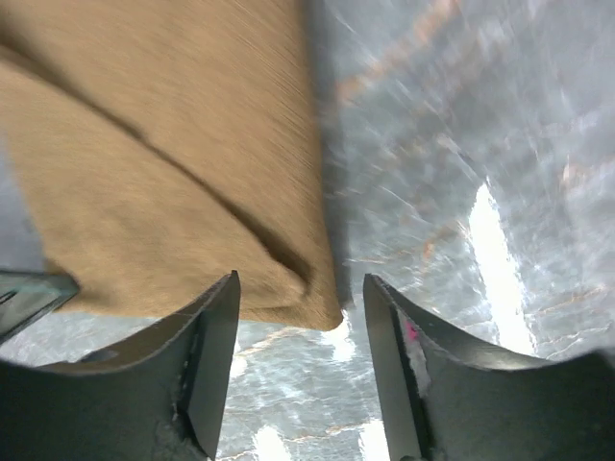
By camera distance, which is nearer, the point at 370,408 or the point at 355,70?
the point at 355,70

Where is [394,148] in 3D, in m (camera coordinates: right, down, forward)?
(0.043, -0.040, 0.180)

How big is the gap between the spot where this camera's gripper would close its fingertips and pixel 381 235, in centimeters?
6.3

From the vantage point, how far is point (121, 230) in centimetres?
24.4

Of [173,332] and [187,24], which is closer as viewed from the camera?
[173,332]

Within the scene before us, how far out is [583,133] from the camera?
15.3 centimetres

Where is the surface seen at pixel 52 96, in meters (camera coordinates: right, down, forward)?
(-0.160, -0.085, 0.235)

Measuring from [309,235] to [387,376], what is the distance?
9.6 cm

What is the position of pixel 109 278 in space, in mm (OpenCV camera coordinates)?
(-135, 32, 257)

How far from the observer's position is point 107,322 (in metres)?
0.28

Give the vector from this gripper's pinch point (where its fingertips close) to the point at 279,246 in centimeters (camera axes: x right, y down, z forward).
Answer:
(-1.2, -1.3, 5.4)

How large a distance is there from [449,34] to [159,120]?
15.8 centimetres

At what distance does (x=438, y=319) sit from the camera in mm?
98

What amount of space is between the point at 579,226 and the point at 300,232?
12.7 cm

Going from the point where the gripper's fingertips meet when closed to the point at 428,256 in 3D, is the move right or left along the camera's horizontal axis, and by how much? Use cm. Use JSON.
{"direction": "right", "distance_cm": 6.3}

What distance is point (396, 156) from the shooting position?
181 millimetres

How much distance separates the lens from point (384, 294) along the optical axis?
4.68 inches

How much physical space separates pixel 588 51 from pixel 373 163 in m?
0.10

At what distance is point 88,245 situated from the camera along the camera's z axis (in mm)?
254

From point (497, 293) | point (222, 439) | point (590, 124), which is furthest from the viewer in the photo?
point (222, 439)

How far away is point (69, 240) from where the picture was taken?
25.8 centimetres

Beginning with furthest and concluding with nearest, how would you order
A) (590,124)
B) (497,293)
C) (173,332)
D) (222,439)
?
(222,439) > (497,293) > (590,124) > (173,332)

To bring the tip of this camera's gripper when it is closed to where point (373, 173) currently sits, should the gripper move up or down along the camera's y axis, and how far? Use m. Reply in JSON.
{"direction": "up", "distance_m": 0.050}

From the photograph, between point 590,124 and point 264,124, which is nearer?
point 590,124

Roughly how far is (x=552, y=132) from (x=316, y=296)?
13.2 cm

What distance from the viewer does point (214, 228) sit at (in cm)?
21.7

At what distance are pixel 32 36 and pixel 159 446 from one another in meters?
0.27
